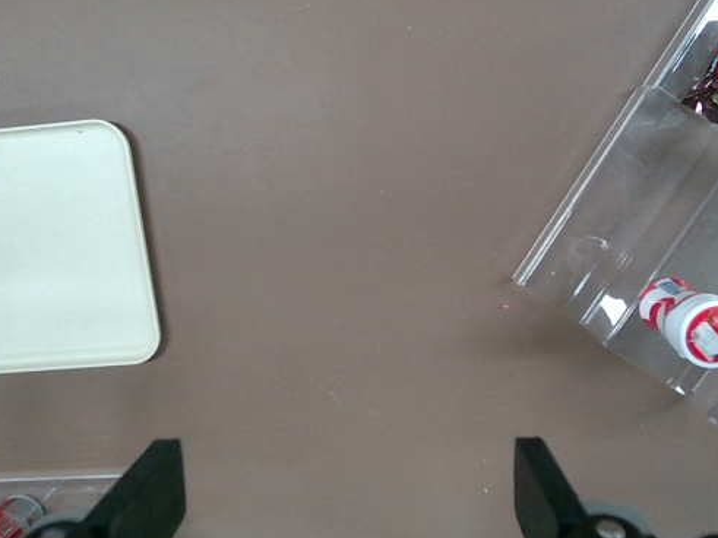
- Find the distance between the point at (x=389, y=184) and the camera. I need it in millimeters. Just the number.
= 582
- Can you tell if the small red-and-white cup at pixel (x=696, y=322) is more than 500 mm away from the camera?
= No.
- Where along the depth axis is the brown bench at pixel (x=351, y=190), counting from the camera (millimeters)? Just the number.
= 587
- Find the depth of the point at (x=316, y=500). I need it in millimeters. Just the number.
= 665
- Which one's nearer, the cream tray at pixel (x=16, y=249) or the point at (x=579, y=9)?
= point at (x=579, y=9)
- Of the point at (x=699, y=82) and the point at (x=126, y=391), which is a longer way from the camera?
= point at (x=126, y=391)
